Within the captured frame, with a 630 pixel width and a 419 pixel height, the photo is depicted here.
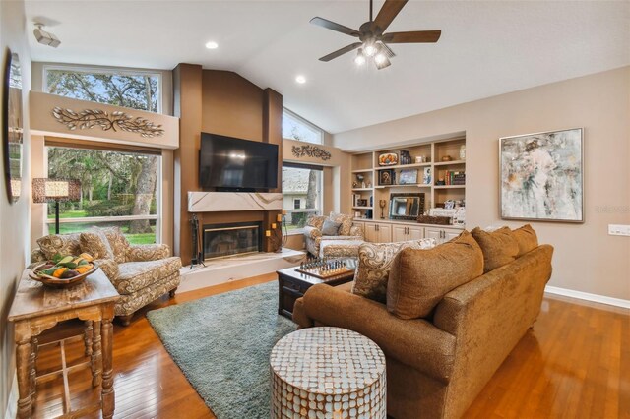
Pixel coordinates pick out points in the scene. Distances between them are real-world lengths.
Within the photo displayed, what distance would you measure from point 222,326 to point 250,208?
96.6 inches

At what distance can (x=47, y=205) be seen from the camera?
3645mm

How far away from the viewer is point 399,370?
1593 millimetres

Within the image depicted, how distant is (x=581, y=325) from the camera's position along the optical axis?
9.88ft

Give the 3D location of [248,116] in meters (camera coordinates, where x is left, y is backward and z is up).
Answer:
(1.21, -5.27, 1.70)

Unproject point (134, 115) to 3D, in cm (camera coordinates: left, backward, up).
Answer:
(246, -393, 128)

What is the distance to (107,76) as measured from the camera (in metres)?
4.15

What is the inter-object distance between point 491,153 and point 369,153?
9.16ft

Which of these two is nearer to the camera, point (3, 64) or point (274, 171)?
point (3, 64)

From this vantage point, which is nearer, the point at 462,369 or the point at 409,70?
the point at 462,369

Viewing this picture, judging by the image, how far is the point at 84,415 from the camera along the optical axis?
1729 millimetres

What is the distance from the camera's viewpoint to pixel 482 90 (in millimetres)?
4297

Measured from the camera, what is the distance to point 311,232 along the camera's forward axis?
5.71 m

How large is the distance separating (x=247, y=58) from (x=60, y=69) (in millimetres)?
2481

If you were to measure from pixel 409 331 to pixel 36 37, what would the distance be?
4.36m

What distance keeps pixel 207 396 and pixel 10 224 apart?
1.70 meters

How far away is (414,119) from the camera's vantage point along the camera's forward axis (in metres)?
5.30

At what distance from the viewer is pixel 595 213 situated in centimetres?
362

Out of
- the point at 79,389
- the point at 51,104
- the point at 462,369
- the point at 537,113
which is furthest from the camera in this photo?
the point at 537,113

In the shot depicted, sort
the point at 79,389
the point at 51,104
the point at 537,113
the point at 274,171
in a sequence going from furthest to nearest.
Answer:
the point at 274,171
the point at 537,113
the point at 51,104
the point at 79,389

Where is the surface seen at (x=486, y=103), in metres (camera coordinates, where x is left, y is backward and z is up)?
(-2.64, -4.44, 1.63)

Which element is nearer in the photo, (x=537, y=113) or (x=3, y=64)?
(x=3, y=64)

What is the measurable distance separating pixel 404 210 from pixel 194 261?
160 inches
